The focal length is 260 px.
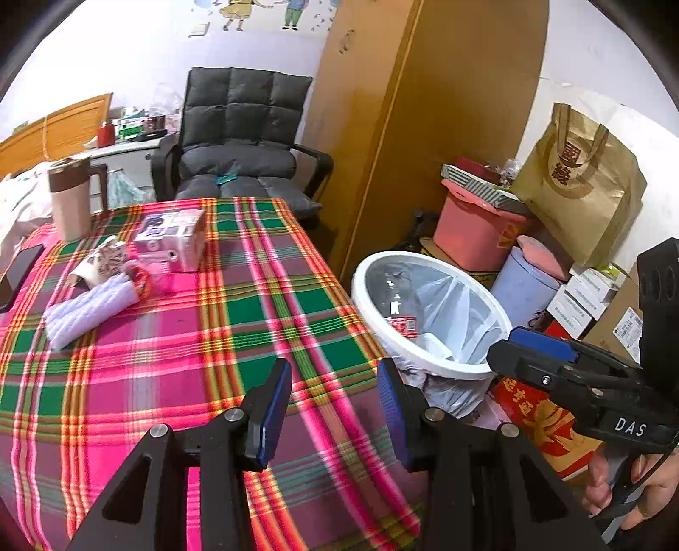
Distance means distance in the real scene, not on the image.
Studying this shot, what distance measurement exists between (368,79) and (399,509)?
2.747 feet

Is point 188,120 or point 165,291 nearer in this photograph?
point 165,291

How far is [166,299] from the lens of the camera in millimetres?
228

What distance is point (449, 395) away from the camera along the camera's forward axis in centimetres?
27.2

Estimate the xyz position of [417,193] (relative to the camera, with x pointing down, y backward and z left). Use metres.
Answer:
(-0.291, -0.673, -0.227)

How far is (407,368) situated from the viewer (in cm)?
25.1

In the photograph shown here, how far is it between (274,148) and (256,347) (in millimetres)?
815

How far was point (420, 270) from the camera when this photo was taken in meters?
0.420

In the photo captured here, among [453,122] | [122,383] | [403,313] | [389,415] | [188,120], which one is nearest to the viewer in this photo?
[389,415]

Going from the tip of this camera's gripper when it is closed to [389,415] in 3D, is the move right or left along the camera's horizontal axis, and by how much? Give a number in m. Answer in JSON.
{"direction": "right", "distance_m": 0.020}

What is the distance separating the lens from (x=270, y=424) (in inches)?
2.98

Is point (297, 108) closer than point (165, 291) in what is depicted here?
No

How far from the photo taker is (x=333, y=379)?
0.208 metres

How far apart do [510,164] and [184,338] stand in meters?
0.960

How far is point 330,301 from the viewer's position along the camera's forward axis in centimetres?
28.3

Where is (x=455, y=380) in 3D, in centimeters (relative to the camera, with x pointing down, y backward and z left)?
(9.4, -26.0, -13.3)

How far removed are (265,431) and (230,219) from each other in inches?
15.35

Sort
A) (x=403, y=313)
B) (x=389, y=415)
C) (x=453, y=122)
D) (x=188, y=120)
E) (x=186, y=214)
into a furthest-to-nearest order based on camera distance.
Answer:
1. (x=188, y=120)
2. (x=453, y=122)
3. (x=403, y=313)
4. (x=186, y=214)
5. (x=389, y=415)

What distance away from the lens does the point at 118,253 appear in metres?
0.231

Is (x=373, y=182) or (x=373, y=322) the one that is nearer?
(x=373, y=322)

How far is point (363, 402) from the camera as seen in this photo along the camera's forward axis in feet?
0.644

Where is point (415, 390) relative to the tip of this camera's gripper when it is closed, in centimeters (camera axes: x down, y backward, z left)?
(0.2, 3.8, -3.0)

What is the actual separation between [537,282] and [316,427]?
618 millimetres

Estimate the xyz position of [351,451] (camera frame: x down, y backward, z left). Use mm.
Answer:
(109, -162, -10)

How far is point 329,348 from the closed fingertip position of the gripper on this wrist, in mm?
104

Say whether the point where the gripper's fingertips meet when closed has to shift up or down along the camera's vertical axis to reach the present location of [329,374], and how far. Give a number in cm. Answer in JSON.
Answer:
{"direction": "down", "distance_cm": 3.0}

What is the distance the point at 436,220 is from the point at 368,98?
411mm
